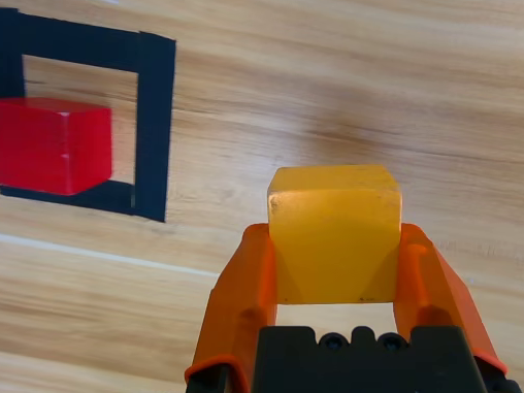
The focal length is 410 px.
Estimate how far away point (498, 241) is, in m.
0.23
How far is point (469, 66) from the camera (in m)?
0.20
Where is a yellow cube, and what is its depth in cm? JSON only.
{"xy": [333, 215], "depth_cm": 12.4}
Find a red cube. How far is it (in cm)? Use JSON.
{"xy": [50, 144], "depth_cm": 18.7}
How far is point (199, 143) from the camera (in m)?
0.22
